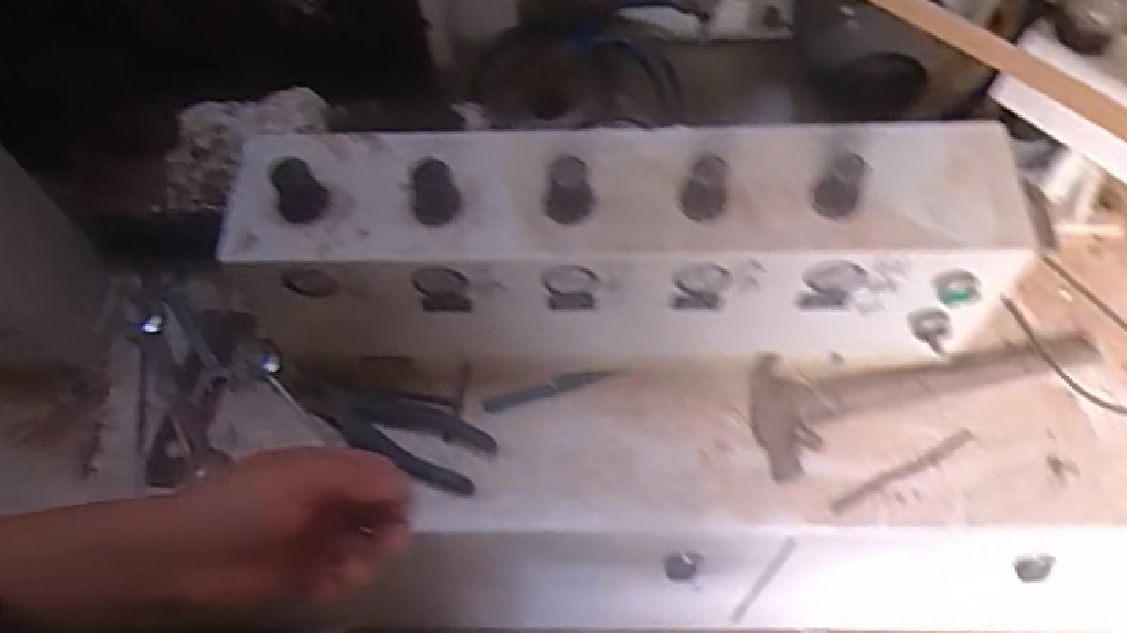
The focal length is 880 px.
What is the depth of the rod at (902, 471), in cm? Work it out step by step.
Edge pixels: (830, 510), (972, 433)
Physical span across the line of sight ~ 13.9 cm
Span in pixels = sqrt((972 - 830)**2 + (510 - 433)**2) = 162 px
Distance from the camera = focal length * physical span / span in pixels = 880 * 13.9 / 162 = 75.5 cm
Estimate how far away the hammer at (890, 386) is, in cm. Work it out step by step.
Edge pixels: (770, 467), (1091, 342)
Physical span across the line of sight ~ 31.2 cm
Span in pixels = sqrt((1091 - 770)**2 + (467 - 342)**2) = 344 px
Distance from the camera = focal length * physical span / span in pixels = 880 * 31.2 / 344 = 79.8 cm
